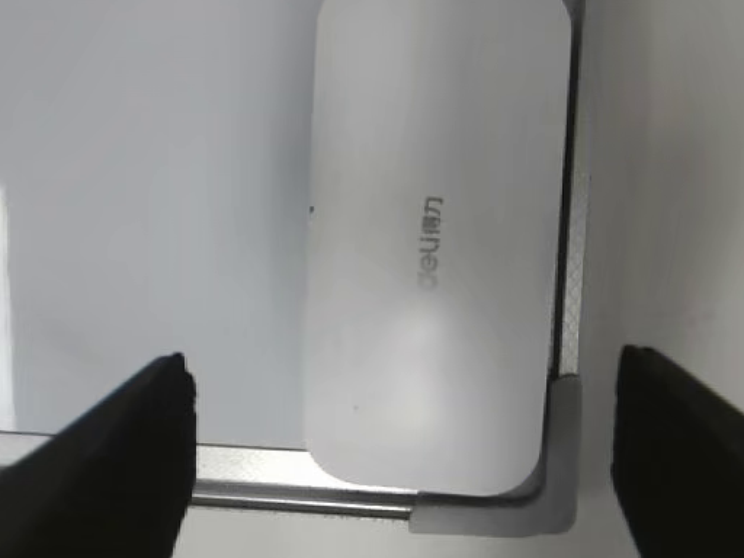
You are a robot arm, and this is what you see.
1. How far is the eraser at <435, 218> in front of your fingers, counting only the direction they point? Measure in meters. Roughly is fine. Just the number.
0.06
